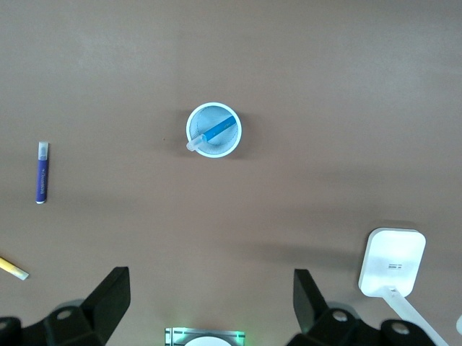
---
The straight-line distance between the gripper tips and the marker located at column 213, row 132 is 34.8 cm.
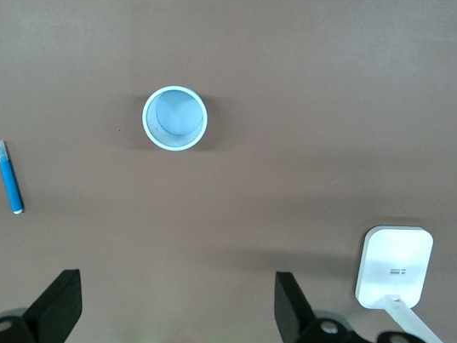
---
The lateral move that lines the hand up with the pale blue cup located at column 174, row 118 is 3.3 cm left.
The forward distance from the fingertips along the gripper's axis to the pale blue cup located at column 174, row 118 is 39.8 cm.
